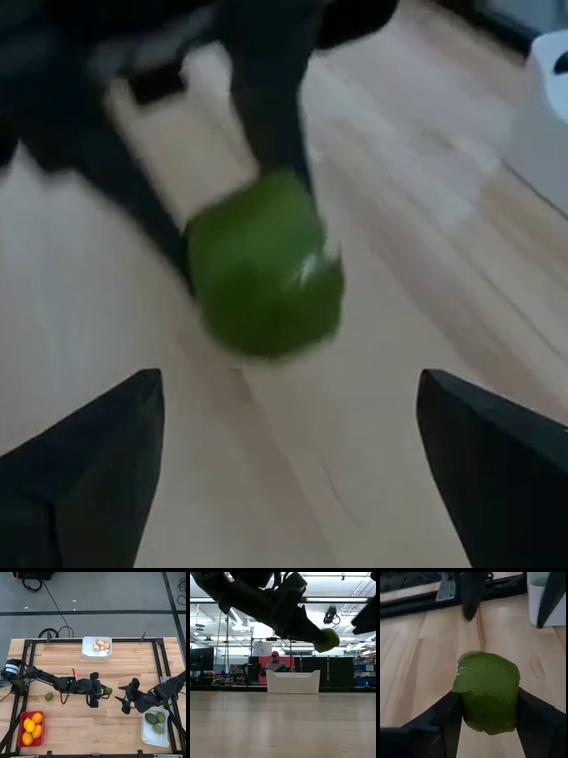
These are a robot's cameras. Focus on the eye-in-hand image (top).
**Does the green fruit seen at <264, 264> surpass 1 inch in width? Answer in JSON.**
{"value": true}

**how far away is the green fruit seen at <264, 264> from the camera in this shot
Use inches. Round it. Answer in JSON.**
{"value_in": 5}

